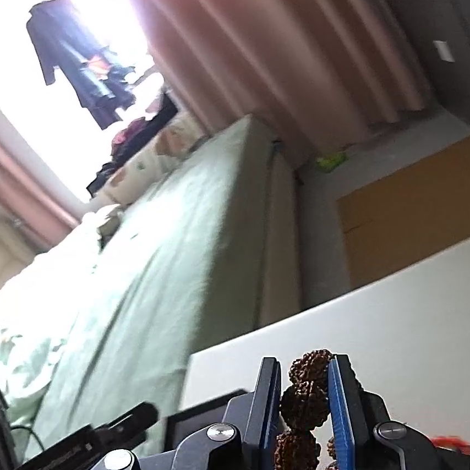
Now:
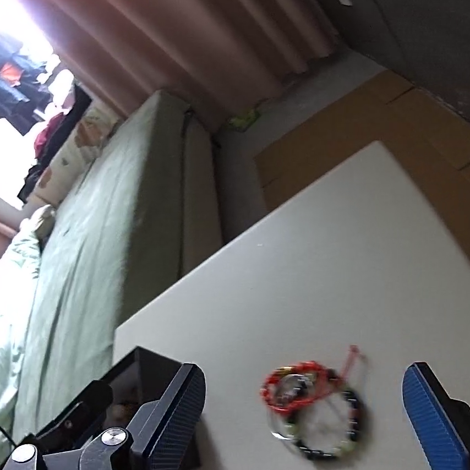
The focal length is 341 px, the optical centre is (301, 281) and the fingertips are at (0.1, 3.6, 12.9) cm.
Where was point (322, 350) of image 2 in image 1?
[456, 425]
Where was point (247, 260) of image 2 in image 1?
[358, 317]
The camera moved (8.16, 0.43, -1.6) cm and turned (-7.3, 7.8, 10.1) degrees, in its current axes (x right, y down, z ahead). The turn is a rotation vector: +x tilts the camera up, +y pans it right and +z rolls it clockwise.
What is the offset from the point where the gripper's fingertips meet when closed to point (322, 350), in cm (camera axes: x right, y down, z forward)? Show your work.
Same point in image 1: (456, 425)
Lens distortion: too large to triangulate
Estimated depth ≈ 24.8 cm
Right of the camera = (x - centre x) × depth / focal length = (322 - 301) × 24.8 / 341 = 1.5 cm
Down from the camera = (y - centre y) × depth / focal length = (350 - 281) × 24.8 / 341 = 5.0 cm
From the fingertips = (right, down, depth) - fingertips = (1.5, 5.0, 24.8) - (0.1, 3.6, 12.9) = (1.4, 1.4, 11.9) cm
Between the fingers? no
